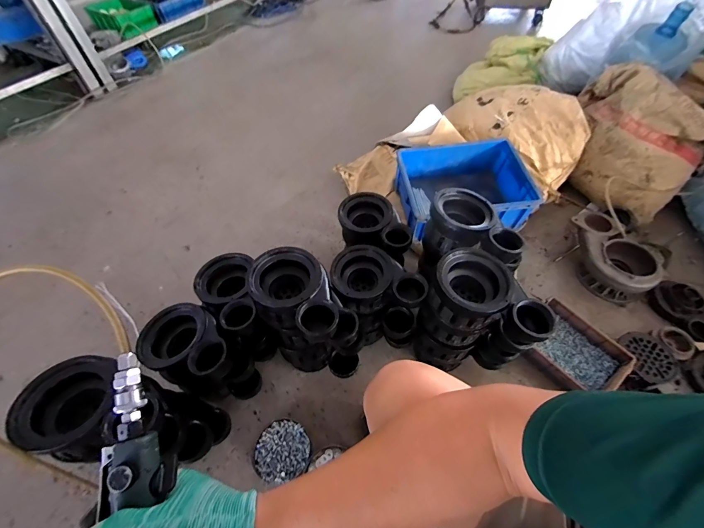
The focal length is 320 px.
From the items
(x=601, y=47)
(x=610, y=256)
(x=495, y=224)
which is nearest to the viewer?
(x=495, y=224)

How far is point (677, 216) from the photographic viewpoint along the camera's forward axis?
112.1cm

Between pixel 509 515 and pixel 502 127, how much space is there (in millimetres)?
1186

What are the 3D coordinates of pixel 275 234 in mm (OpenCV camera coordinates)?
(-271, -105, 1137)

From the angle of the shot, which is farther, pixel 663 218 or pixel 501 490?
pixel 663 218

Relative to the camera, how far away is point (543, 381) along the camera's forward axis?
0.827 metres

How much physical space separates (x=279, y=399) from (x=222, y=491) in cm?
57.5

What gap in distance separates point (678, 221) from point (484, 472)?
135.2cm

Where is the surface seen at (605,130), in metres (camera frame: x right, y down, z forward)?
(0.856, -0.451, 1.087)

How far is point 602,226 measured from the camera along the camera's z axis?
102.4cm

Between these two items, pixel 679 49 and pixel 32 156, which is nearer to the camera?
pixel 679 49

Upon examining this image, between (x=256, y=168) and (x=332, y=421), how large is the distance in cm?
105.5

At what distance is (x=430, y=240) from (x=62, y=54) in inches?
78.33

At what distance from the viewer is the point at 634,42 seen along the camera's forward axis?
1.159m

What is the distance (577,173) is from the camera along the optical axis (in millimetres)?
1187

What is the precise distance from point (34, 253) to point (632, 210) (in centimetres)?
193.5

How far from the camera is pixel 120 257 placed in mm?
1072

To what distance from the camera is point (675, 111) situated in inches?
40.11

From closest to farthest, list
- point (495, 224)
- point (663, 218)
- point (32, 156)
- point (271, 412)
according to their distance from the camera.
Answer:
point (495, 224)
point (271, 412)
point (663, 218)
point (32, 156)

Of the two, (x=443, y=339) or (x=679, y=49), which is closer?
(x=443, y=339)

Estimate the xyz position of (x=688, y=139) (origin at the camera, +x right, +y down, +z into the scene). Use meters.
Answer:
(1.089, -0.404, 1.043)

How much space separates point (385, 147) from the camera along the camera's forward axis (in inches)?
50.44

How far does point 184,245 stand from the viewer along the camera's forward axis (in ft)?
3.714
